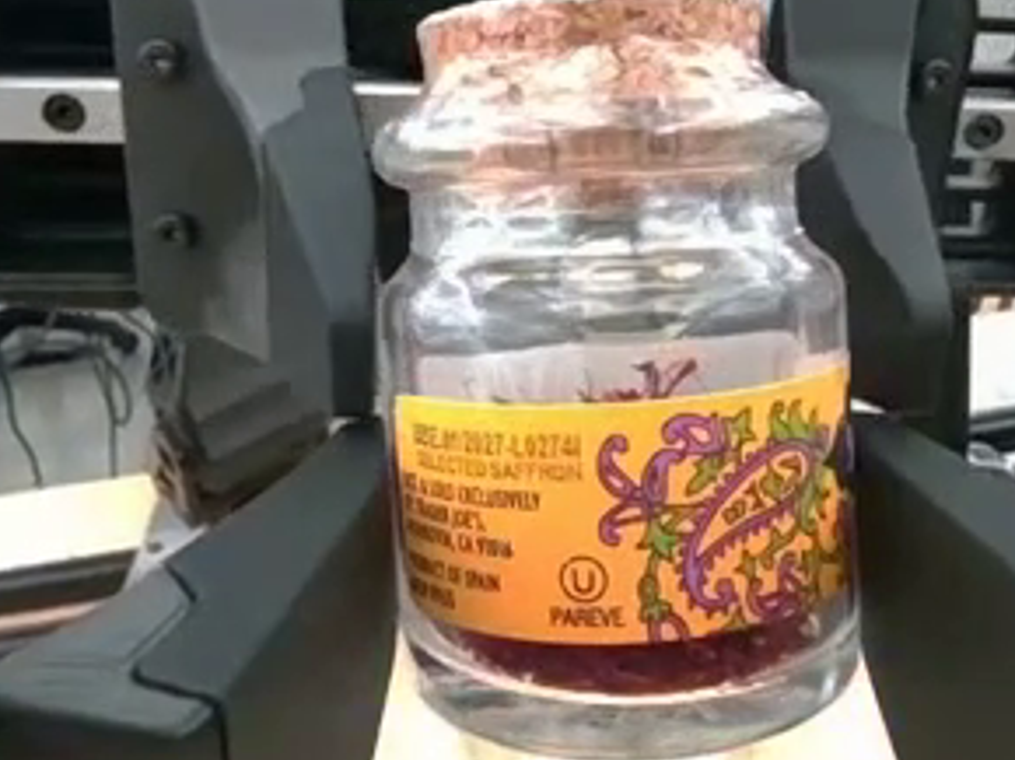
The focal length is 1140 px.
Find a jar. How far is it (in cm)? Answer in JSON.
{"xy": [610, 299], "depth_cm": 8.2}
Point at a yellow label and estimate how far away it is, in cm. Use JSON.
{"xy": [621, 520], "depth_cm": 8.2}
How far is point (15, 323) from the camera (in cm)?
272.6
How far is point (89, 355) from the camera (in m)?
2.775
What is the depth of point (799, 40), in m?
0.148
